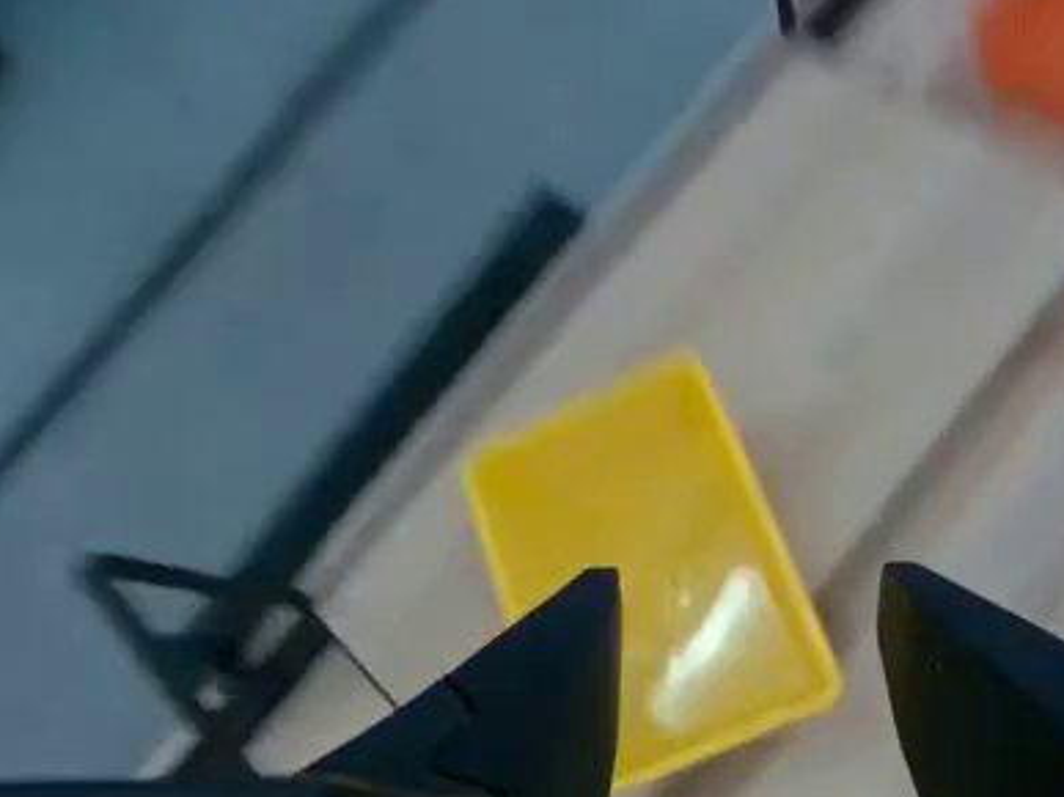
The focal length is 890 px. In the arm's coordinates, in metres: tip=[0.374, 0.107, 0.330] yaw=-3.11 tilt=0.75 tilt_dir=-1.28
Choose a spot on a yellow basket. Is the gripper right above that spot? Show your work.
Yellow basket: pixel (647, 595)
Going straight down, the gripper lands at: (862, 749)
Offset right in the image ≈ -0.082 m
Offset up in the image ≈ 0.061 m
Image right, in the arm's axes = (cos(yaw), sin(yaw)) = (cos(-3.11), sin(-3.11)) = (-1.000, -0.032)
Image up, in the arm's axes = (-sin(yaw), cos(yaw)) = (0.032, -1.000)
Move = offset right × image right + offset up × image up = -0.082 × (-1.000, -0.032) + 0.061 × (0.032, -1.000) = (0.084, -0.058) m
New position = tip + move = (0.374, 0.107) + (0.084, -0.058) = (0.458, 0.049) m
Distance to move = √(0.084² + (-0.058)²) = 0.102 m
Lined up (within 0.02 m)? 0.102 ≥ 0.02, so no
